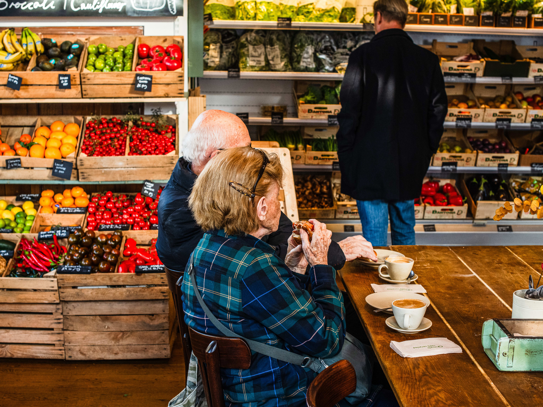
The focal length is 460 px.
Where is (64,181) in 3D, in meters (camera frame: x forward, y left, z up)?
(3.24, 1.45, 0.15)

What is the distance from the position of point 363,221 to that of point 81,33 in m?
2.55

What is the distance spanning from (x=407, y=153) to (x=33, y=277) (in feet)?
8.42

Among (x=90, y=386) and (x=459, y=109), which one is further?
(x=459, y=109)

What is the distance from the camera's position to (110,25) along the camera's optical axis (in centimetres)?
352

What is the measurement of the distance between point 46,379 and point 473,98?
458 centimetres

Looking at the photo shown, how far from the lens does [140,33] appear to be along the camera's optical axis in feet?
11.7

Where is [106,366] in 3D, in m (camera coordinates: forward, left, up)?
(2.93, 1.05, -1.03)

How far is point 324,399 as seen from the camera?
3.52 feet

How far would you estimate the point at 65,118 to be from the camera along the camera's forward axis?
3.61 meters

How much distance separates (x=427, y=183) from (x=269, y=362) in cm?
398

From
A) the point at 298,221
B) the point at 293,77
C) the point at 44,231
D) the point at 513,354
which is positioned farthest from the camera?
the point at 293,77

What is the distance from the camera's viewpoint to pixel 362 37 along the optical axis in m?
4.72

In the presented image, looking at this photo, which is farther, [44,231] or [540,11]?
[540,11]

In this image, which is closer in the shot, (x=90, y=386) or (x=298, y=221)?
(x=298, y=221)

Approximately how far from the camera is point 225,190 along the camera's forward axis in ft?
4.49

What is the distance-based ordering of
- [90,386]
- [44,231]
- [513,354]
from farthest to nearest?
[44,231]
[90,386]
[513,354]

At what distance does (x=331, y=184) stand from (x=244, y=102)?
4.13 feet

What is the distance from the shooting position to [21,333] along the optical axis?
9.63 ft

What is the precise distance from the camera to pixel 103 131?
3.41 m

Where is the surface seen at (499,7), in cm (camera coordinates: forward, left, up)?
(450, -222, 192)

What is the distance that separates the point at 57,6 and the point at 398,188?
109 inches

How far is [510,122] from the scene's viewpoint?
4613mm
